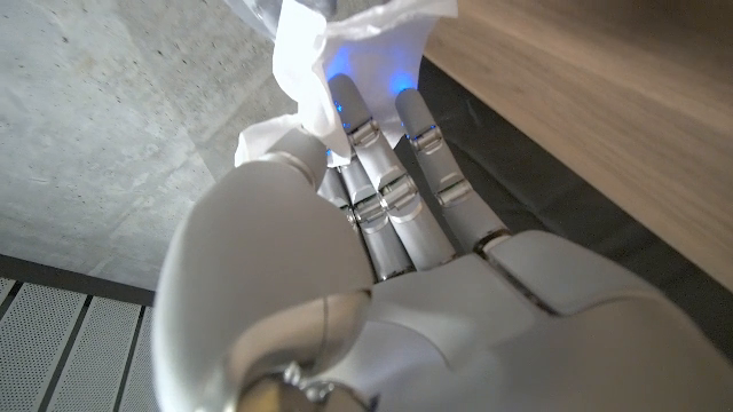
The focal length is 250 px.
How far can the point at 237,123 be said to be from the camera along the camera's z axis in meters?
0.867

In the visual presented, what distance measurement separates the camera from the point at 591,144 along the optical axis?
321 mm

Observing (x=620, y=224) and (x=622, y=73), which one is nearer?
(x=622, y=73)

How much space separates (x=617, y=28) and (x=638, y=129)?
0.314 ft

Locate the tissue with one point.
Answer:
(332, 46)

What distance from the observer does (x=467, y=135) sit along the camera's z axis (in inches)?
21.21

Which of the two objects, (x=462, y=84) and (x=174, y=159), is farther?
(x=174, y=159)

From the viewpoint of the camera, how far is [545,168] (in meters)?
0.416

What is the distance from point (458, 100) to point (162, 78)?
81.3 cm

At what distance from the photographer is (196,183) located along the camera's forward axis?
969 millimetres

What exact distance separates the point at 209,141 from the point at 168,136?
0.370ft

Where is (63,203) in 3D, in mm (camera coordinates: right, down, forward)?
(-1005, -30, 861)

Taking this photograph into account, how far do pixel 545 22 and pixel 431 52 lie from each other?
0.405 m

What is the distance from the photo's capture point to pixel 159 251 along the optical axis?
3.705 ft

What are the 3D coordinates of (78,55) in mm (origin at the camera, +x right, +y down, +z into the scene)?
(-710, -363, 641)

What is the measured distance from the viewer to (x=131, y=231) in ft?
3.352

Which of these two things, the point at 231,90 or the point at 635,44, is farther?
the point at 231,90

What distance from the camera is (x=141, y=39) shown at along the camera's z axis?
65.8 centimetres
